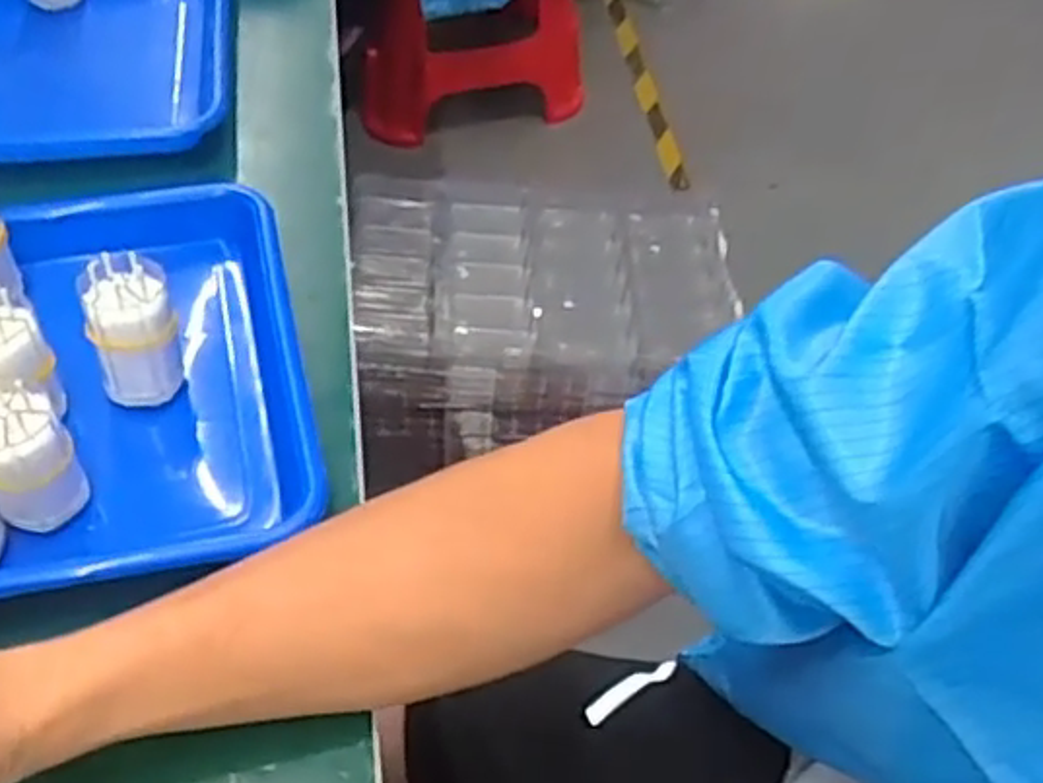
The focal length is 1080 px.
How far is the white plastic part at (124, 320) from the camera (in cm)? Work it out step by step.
Edges: (119, 252), (146, 408)
Real span ≈ 7.3 cm
Apparent span = √((146 - 119)² + (408 - 252)²) = 158 px
Distance = focal length × real span / apparent span = 1080 × 7.3 / 158 = 49.9 cm
